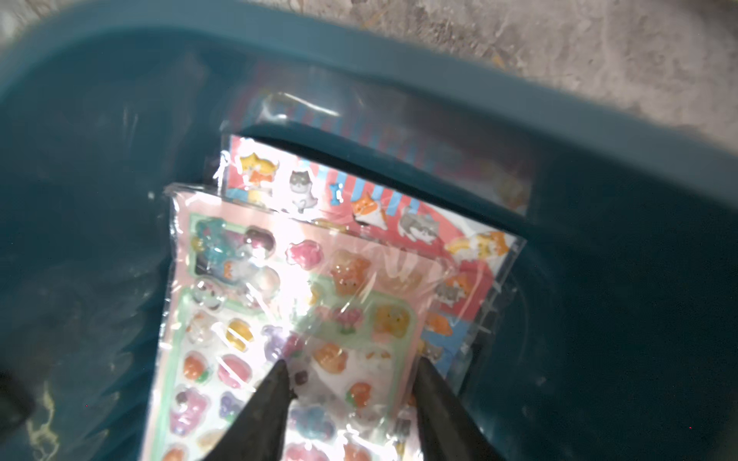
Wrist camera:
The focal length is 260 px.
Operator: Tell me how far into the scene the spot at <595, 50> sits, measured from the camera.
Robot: 8.9 cm
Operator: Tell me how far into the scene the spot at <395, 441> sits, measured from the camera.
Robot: 9.5 cm
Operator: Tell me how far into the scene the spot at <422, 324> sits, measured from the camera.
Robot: 8.9 cm
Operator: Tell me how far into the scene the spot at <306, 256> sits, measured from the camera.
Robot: 8.4 cm
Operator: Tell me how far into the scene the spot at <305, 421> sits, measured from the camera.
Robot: 9.5 cm
